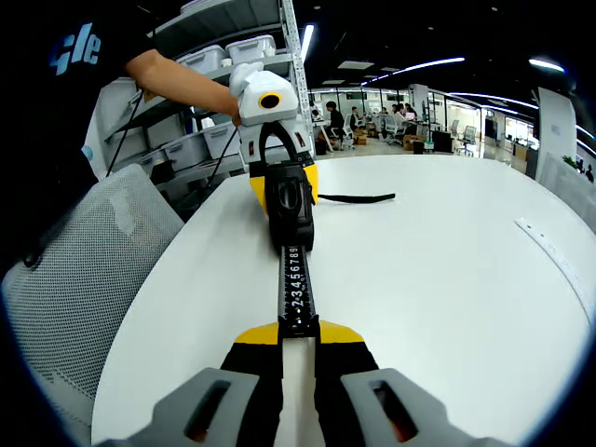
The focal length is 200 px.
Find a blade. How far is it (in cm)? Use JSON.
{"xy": [299, 318], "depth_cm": 11.8}
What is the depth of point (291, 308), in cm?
12.7
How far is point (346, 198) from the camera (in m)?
0.29
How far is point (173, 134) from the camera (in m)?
1.78
